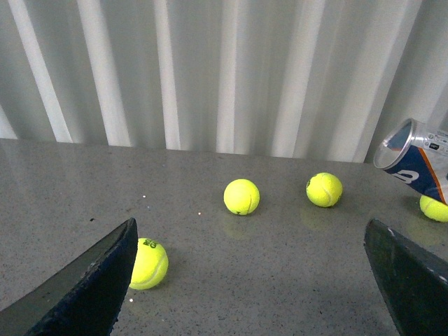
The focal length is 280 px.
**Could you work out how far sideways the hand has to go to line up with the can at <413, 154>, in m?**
0.218 m to the right, more or less.

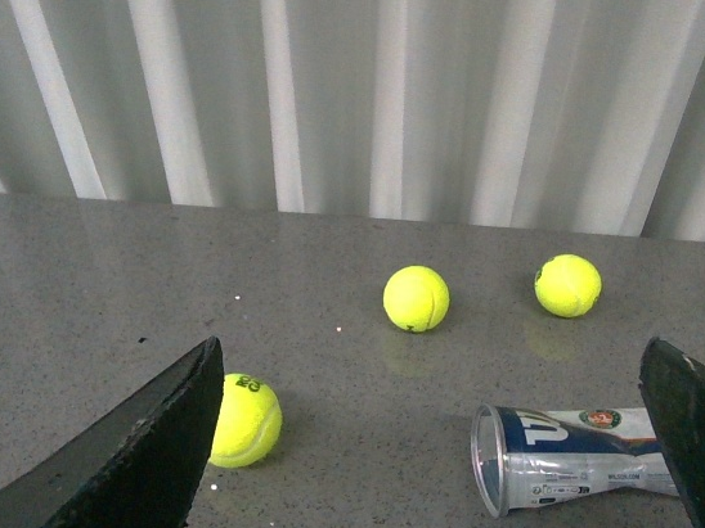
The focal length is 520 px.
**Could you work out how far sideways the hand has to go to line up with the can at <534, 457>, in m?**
0.092 m to the right, more or less.

